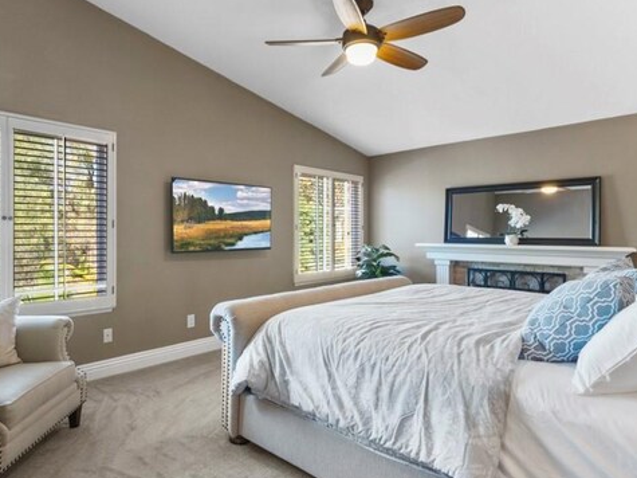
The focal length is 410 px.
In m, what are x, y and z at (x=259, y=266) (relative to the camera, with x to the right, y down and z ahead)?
(-0.68, 0.31, 4.63)

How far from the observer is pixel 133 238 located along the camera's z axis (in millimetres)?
3528

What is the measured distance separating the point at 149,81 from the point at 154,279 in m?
1.81

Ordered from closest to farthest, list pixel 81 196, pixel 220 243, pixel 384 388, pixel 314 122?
pixel 384 388 < pixel 81 196 < pixel 220 243 < pixel 314 122

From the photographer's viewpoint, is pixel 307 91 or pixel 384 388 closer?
pixel 384 388

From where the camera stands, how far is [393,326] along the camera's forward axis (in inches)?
76.6

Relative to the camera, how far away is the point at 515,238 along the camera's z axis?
4.75 meters

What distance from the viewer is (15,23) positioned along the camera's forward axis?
2.85 meters

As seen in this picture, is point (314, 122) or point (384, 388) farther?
point (314, 122)

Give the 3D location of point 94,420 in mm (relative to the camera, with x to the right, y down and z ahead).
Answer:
(-1422, 1149, 2557)

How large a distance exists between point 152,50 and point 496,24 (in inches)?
114

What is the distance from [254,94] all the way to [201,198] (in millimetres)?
1397

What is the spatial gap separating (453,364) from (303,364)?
0.71 meters

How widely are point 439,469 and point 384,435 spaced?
236mm

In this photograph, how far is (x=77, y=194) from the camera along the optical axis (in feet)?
10.4

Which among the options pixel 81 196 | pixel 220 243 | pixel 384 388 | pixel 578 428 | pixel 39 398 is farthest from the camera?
pixel 220 243

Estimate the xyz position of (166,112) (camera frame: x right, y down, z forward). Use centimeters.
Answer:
(-143, -119, 376)

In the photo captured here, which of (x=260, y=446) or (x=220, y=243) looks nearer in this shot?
(x=260, y=446)

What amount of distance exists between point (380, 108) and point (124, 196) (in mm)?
2840

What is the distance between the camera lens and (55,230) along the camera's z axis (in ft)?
10.0

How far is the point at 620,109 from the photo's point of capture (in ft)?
13.3

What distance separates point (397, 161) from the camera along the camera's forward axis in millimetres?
5810

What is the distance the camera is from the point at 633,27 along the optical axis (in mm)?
2980
